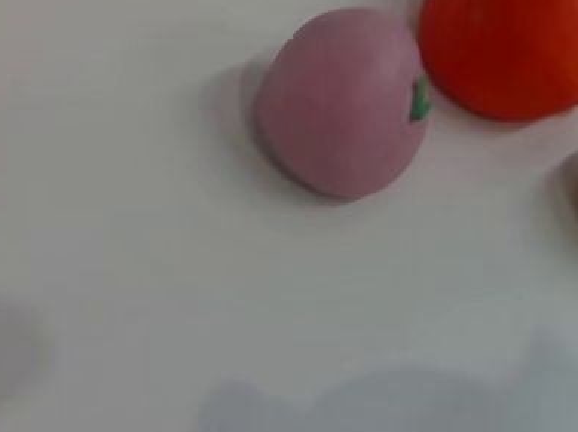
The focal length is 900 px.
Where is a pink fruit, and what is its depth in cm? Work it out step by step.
Position in the image: (342, 103)
Endpoints: (296, 180), (403, 20)
Span in pixels = √((403 - 296)² + (180 - 20)²) = 192 px
Actual span ≈ 6.8 cm
Depth = focal length × actual span / span in pixels = 900 × 6.8 / 192 = 31.9 cm
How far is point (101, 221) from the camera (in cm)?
29.3
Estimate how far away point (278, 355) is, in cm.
29.6
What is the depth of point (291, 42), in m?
0.316
